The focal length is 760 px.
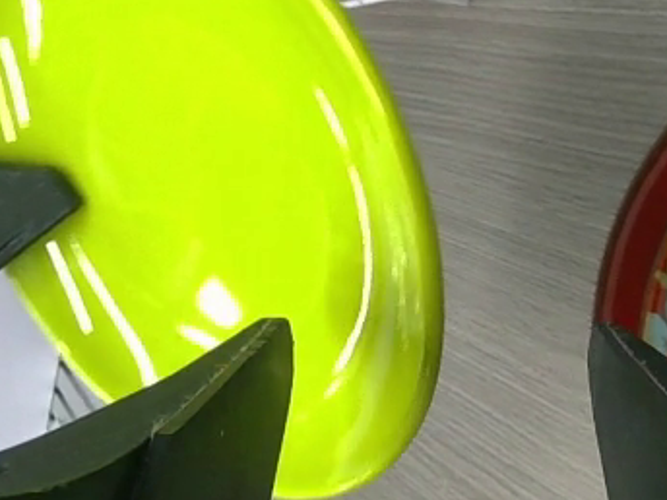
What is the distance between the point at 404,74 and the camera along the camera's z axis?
1.241ft

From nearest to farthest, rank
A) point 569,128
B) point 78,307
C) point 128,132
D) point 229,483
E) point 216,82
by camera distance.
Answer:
point 229,483, point 216,82, point 128,132, point 78,307, point 569,128

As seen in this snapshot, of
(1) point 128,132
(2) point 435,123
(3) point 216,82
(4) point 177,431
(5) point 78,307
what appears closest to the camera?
(4) point 177,431

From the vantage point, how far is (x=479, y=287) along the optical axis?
0.326 m

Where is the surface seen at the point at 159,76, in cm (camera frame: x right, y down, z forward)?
(-3.9, -4.0, 18.2)

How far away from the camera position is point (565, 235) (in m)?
0.288

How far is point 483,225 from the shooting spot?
0.326 m

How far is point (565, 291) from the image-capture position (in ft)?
0.940

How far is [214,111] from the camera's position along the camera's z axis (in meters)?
0.178

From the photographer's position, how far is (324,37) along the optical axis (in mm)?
132

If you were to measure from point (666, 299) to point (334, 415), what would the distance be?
0.113 metres

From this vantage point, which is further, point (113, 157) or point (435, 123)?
point (435, 123)

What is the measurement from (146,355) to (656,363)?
14.5 centimetres

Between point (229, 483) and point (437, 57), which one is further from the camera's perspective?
point (437, 57)

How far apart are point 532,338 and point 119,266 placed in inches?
6.42

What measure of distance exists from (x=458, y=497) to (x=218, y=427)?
0.245 m

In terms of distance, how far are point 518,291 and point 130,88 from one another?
0.179m

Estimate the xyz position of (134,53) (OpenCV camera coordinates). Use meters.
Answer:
(-0.045, -0.045, 0.182)

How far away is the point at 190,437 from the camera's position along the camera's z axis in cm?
9.8

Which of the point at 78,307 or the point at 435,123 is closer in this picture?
the point at 78,307

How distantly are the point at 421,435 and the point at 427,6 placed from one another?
8.09 inches

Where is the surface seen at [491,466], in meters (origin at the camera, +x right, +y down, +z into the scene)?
(0.066, 0.091, 0.313)

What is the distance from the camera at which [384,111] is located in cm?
12.5
